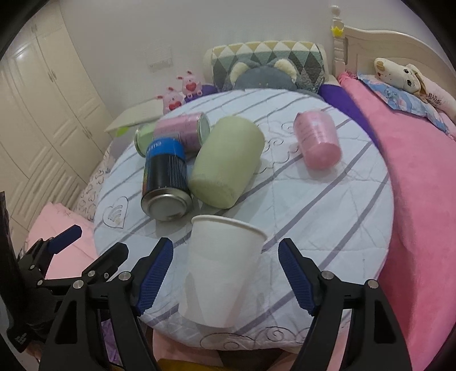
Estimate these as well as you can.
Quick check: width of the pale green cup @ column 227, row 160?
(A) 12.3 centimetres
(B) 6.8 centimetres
(B)
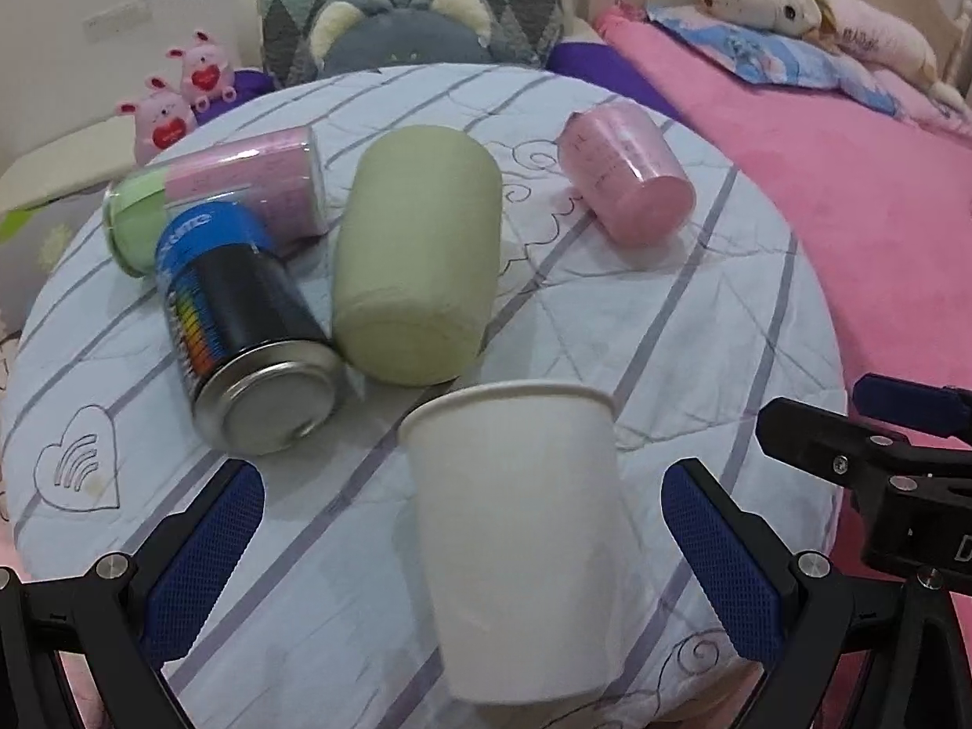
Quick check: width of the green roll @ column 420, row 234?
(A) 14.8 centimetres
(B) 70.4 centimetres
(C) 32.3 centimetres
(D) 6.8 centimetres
(D)
